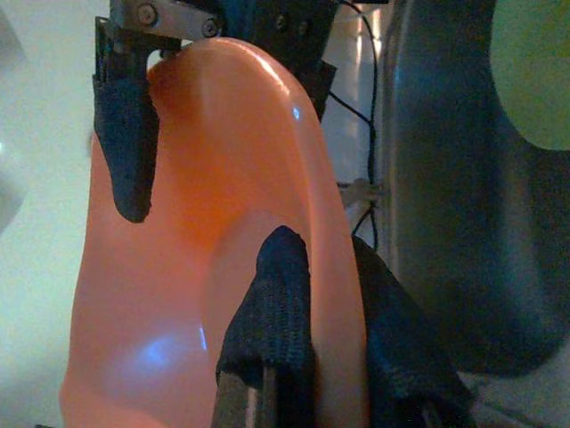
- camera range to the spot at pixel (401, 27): 51.8 centimetres
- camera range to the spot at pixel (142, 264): 19.8 centimetres
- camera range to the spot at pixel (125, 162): 13.2 centimetres
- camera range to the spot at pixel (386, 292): 6.6 centimetres
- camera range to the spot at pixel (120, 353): 19.7 centimetres
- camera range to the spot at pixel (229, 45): 10.2 centimetres
